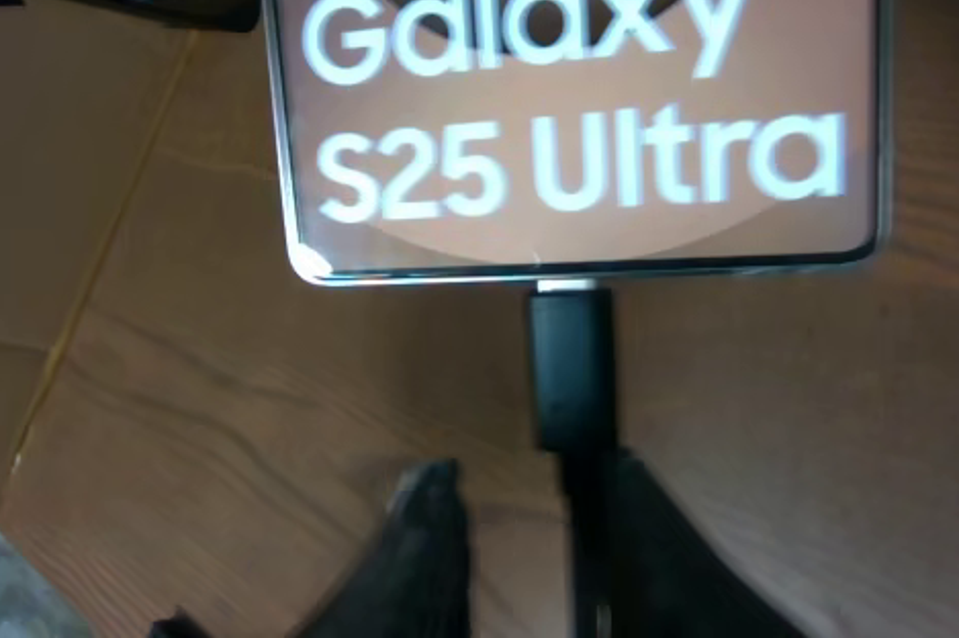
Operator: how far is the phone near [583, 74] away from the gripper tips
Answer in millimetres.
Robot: 61 mm
